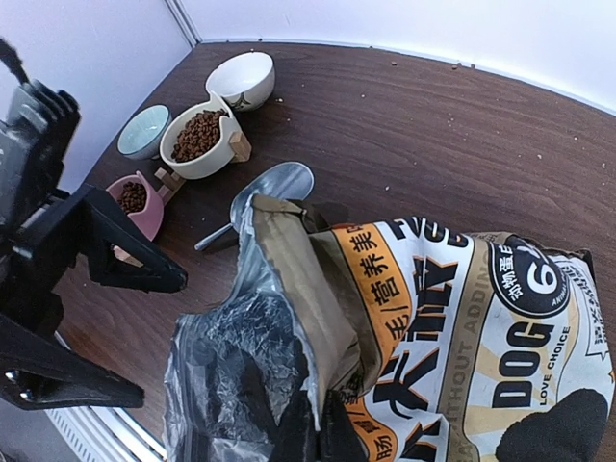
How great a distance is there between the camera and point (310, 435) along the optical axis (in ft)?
0.222

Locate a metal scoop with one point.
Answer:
[273,183]

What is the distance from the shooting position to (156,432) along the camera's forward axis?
12.42 inches

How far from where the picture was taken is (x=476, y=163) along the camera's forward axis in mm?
383

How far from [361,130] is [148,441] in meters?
0.506

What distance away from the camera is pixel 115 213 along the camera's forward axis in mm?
170

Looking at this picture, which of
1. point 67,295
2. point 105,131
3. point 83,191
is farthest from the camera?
point 105,131

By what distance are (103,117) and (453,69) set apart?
72.5 cm

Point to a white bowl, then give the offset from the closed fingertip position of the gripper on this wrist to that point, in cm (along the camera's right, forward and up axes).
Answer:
(198, 141), offset (-17.2, 36.5, 18.6)

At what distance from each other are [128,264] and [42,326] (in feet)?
0.243

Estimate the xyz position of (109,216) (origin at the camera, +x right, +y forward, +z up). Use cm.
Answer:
(-11.8, 16.5, 0.8)

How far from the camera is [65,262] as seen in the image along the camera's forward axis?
0.160m

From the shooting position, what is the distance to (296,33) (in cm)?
60.8

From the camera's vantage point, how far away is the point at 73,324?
16.28 inches

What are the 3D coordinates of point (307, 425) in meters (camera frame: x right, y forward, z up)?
(-0.001, 0.071, -0.049)

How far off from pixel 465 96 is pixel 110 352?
647 mm

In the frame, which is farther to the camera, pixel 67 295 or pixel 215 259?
pixel 67 295

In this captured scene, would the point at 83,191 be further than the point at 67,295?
No

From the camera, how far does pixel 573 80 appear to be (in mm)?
389
